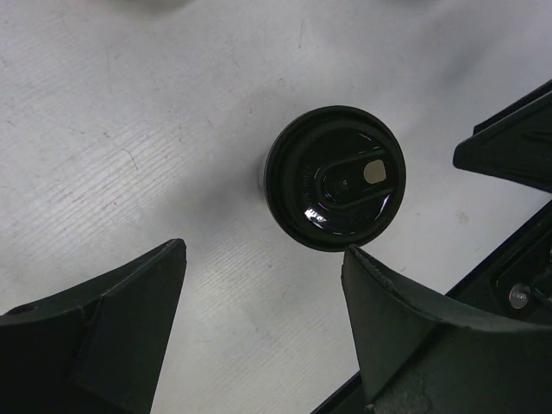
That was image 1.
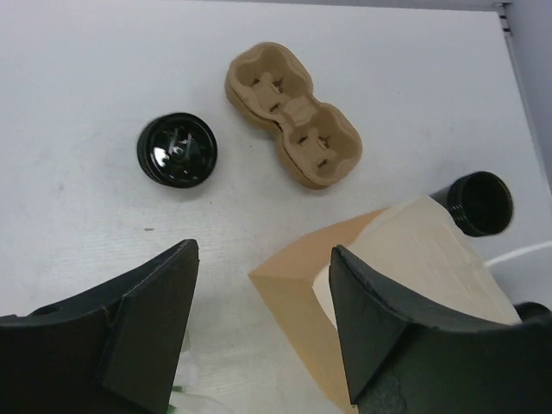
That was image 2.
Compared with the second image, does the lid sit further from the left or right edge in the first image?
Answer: left
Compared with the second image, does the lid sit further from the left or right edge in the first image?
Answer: left
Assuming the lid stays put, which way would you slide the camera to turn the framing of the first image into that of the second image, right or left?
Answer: right
